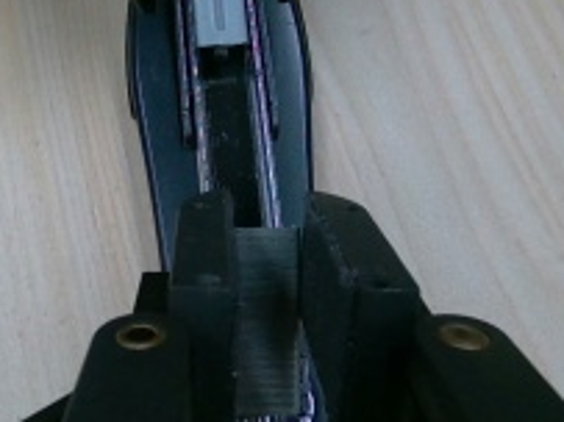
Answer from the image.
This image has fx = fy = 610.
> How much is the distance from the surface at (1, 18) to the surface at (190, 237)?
My estimate is 5.5 inches.
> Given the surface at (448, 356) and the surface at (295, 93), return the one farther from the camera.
It's the surface at (295, 93).
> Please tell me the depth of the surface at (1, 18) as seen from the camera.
About 7.3 inches.
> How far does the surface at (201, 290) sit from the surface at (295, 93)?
The distance is about 4.0 inches.
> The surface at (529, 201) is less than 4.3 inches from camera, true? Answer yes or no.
No.
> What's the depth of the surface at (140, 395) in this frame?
Its depth is about 2.4 inches.
